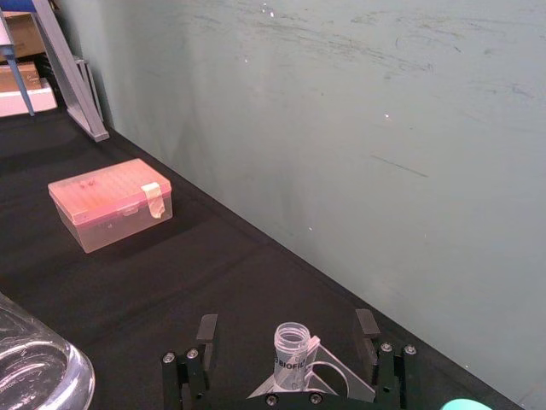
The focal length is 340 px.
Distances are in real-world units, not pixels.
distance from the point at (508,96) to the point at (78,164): 656 mm
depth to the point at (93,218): 356 mm
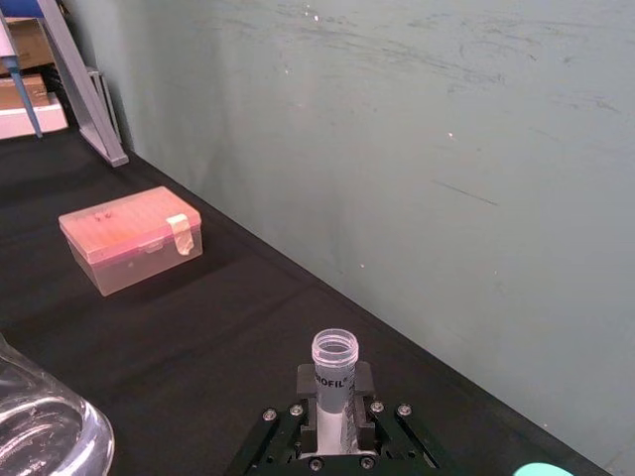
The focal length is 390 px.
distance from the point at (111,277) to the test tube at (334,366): 304 mm
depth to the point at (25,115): 1340 mm
